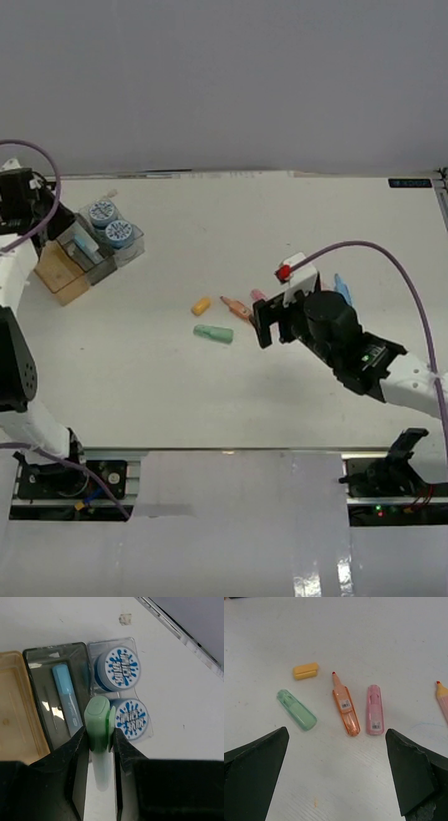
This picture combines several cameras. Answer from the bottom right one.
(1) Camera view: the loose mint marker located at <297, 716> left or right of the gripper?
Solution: Left for the loose mint marker located at <297, 716>.
